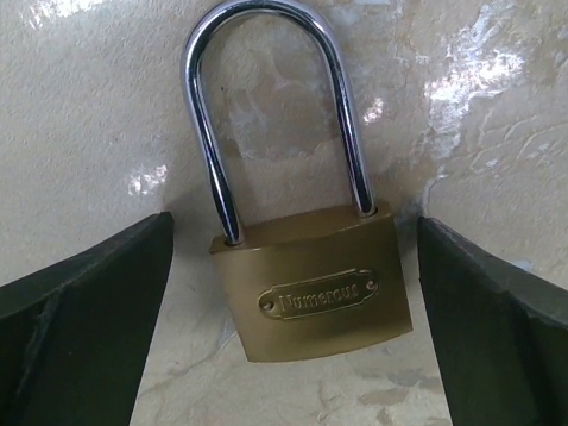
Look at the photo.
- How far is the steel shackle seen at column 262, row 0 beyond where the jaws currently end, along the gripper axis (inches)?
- About 1.2 in.
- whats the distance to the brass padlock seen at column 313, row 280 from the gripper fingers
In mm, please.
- About 18 mm.
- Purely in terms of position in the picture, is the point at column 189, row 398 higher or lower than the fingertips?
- Lower.
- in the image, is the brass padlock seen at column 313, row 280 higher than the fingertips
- No.
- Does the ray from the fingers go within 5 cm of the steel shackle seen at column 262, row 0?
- No.
